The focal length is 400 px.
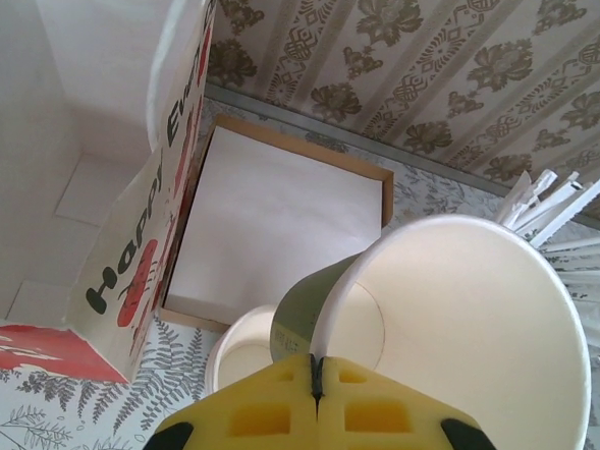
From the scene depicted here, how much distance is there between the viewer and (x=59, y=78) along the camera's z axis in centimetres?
30.4

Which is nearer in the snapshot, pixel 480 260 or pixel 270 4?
pixel 480 260

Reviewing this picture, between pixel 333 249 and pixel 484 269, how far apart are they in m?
0.284

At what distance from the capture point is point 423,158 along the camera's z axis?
579 mm

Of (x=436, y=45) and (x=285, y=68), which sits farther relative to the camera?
(x=285, y=68)

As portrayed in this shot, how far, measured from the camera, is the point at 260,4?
1.352ft

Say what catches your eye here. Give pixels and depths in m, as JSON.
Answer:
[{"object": "lidless cup", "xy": [470, 323], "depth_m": 0.144}]

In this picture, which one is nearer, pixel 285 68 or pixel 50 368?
pixel 50 368

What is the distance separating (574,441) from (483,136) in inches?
19.45

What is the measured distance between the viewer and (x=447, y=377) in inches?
5.87

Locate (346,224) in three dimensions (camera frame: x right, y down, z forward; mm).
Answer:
(51, 0, 430)

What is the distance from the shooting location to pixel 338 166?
45.9cm

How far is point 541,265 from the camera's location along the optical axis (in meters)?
0.114

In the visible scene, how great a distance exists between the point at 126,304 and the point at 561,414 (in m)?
0.169

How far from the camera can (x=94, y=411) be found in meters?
0.325

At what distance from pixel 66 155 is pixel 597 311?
0.454m

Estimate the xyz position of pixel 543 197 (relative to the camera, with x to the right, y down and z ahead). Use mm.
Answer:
(377, -43, 602)

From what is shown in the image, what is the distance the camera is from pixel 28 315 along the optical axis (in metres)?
0.335
